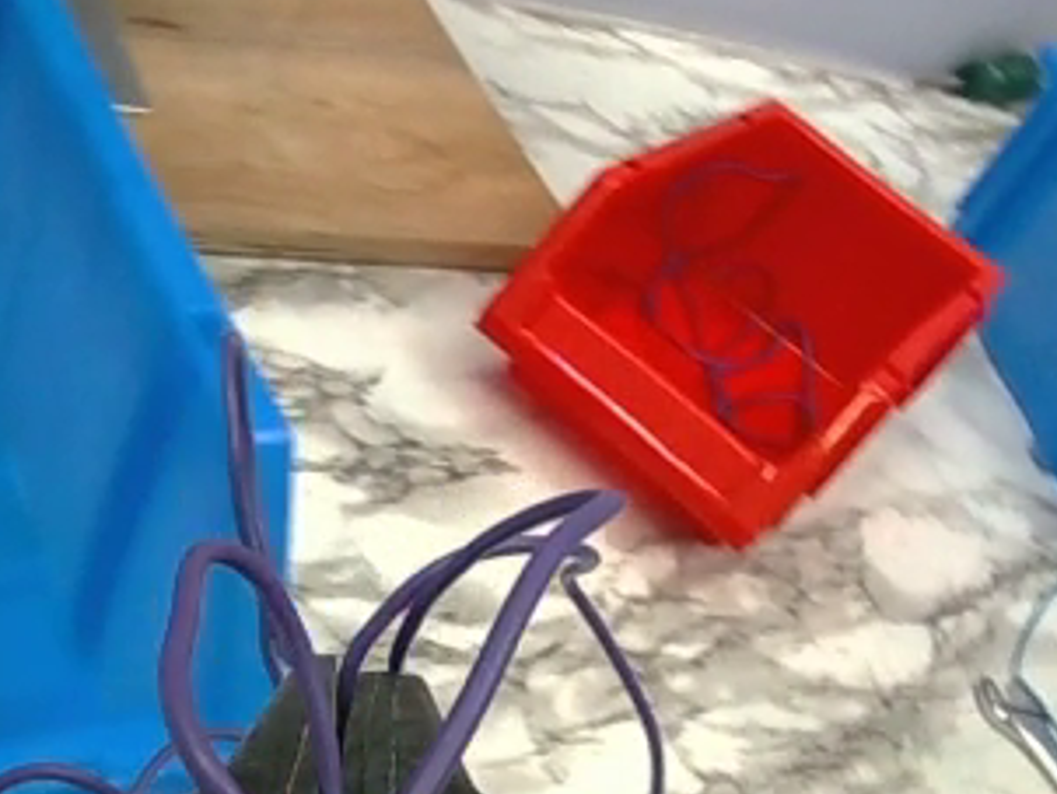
Grasp planning: width of the red plastic bin?
around 12 centimeters
